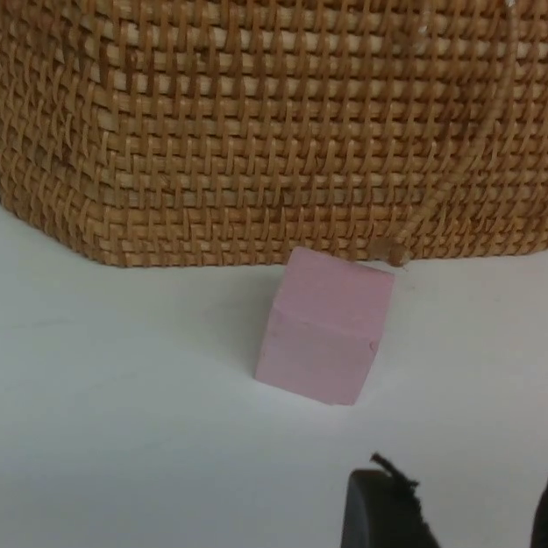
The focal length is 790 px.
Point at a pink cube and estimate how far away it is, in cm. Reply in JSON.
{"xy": [323, 331], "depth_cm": 24.4}
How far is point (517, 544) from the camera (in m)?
0.235
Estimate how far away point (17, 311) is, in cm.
28.1
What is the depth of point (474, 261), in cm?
32.6
